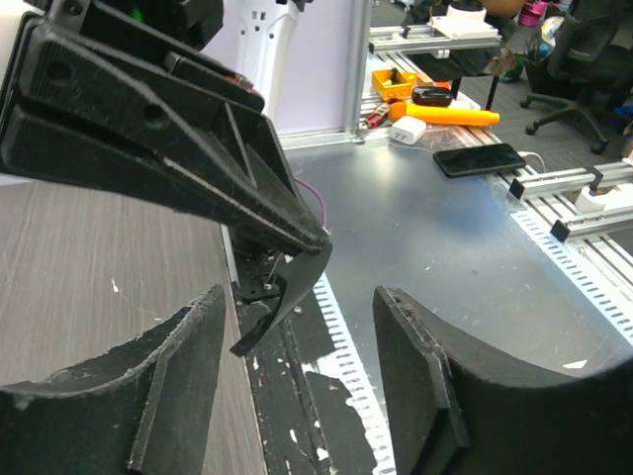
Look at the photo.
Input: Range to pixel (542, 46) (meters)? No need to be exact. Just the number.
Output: 2.93
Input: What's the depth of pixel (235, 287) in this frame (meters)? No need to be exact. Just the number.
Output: 0.58
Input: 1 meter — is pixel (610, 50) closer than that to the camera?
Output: No
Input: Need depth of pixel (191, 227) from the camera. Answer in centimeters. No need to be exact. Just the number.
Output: 67
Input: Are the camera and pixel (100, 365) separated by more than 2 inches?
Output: Yes
